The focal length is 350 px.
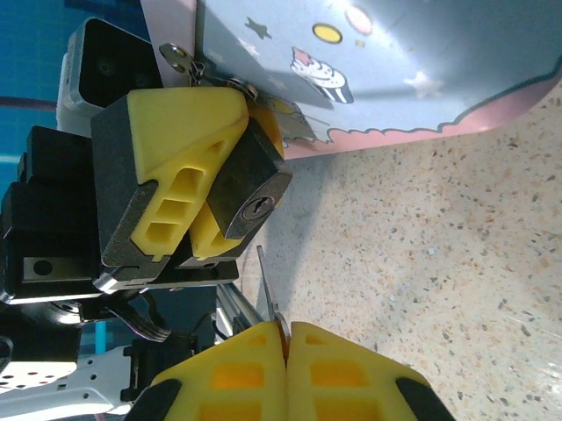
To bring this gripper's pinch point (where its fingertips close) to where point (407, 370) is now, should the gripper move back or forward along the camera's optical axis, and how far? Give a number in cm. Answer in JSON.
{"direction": "back", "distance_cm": 2.7}

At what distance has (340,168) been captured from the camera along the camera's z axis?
0.253 meters

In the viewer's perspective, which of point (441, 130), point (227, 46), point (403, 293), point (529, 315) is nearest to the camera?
point (441, 130)

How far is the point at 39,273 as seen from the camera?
4.90 inches

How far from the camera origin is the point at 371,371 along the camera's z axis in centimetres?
6.6

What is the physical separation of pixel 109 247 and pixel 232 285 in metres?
0.509

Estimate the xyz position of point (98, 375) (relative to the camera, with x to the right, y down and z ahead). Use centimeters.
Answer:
(-19.7, 17.4, 36.6)

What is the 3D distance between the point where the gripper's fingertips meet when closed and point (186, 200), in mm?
55

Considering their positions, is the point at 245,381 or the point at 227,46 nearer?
the point at 245,381

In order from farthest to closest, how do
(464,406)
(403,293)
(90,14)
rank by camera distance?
1. (90,14)
2. (403,293)
3. (464,406)

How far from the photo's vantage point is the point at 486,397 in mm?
136

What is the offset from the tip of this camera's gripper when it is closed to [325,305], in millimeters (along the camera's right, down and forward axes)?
(32, 37, 177)

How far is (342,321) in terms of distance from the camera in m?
0.246

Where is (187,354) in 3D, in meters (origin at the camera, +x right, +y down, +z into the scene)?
(-0.113, 0.168, 0.408)

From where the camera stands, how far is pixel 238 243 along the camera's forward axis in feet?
0.472

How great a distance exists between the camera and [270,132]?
0.373 ft

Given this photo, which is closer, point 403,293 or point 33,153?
point 33,153

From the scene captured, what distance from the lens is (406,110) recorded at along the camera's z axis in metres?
0.070

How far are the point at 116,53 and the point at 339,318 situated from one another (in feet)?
0.698

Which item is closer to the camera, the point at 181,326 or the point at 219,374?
the point at 219,374

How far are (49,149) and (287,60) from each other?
0.108m

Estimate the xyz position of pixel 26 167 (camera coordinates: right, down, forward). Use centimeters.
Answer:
(-10.0, -1.8, 13.3)

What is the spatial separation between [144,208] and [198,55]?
5.3 cm

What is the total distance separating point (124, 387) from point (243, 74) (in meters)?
0.379

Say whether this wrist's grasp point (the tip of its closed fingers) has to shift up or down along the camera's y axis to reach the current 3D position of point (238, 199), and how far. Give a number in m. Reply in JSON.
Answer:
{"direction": "up", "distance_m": 0.039}

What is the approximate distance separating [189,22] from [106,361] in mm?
392

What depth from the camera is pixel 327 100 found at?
8.7 cm
